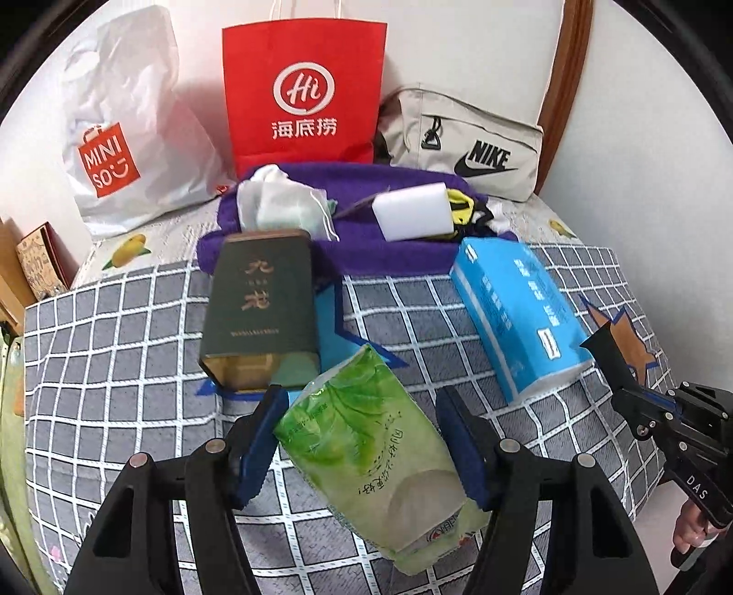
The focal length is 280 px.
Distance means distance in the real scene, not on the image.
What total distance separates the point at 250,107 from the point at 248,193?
0.163 metres

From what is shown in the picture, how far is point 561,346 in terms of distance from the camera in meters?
0.186

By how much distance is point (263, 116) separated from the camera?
31.2 cm

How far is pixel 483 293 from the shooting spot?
240mm

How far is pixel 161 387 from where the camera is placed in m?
0.190

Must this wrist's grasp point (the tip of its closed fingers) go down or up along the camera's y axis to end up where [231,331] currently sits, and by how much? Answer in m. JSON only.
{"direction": "up", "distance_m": 0.027}

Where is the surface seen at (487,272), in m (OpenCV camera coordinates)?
(0.113, -0.041, 0.233)

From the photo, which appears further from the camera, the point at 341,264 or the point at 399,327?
the point at 341,264

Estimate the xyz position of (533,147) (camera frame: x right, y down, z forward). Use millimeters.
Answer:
(347, -345, 412)

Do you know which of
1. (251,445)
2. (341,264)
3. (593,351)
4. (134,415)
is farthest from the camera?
(341,264)

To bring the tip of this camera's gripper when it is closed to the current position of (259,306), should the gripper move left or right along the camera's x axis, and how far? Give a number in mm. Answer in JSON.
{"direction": "left", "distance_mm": 67}

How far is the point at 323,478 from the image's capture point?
0.092 meters

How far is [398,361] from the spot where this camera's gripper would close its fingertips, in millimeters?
103

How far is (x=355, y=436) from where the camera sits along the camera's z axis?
0.096 metres

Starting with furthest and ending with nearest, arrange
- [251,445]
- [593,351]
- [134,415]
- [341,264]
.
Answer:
[341,264] → [134,415] → [593,351] → [251,445]

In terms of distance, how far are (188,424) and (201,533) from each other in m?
0.172

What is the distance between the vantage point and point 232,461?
70 millimetres

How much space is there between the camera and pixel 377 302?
0.263m

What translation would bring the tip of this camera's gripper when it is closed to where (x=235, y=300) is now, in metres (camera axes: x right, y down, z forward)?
(-0.085, -0.047, 0.047)

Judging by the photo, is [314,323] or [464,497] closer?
[464,497]

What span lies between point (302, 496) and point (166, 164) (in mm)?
396

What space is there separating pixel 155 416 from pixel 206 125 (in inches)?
17.98

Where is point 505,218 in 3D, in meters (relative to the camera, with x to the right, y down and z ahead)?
(0.183, -0.127, 0.309)

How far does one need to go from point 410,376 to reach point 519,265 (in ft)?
0.493

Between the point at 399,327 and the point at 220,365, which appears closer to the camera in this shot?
the point at 220,365

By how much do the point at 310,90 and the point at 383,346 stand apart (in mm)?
360

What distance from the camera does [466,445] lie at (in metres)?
0.082
